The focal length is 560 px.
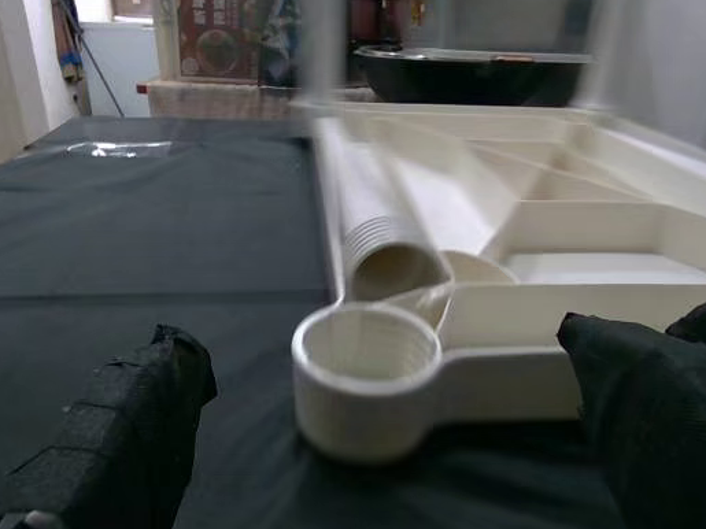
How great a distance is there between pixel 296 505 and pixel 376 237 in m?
0.122

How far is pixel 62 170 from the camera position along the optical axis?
21.80 inches

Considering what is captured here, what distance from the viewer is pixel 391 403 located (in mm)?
188

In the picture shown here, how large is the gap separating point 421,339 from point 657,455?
135mm

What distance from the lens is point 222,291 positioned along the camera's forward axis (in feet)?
1.074

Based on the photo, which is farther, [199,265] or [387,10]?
[387,10]

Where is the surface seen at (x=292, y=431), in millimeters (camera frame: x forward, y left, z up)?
(217, 24, -66)

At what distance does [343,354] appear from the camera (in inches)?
8.69

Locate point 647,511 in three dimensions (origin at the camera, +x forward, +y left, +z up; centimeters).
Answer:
(7.7, -4.1, -3.5)

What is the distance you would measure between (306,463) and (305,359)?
39mm

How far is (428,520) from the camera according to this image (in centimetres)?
18.1

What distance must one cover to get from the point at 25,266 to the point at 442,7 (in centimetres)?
78.4

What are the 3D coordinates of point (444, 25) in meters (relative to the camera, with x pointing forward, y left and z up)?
(0.923, -0.149, 0.388)

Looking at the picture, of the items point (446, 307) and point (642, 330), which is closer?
point (642, 330)

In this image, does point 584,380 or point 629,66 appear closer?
point 584,380

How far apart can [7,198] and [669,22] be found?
0.866 m

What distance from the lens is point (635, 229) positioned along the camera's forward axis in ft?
1.204

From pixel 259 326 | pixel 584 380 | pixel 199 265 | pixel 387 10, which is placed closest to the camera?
pixel 584 380

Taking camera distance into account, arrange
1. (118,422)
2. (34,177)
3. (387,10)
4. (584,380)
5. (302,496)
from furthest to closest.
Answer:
(387,10), (34,177), (302,496), (584,380), (118,422)

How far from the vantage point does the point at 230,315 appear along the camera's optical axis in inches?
11.78

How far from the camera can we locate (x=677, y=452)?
7.1cm

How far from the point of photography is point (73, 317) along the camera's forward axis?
29.7cm

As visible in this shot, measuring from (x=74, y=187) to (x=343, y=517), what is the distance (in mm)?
438
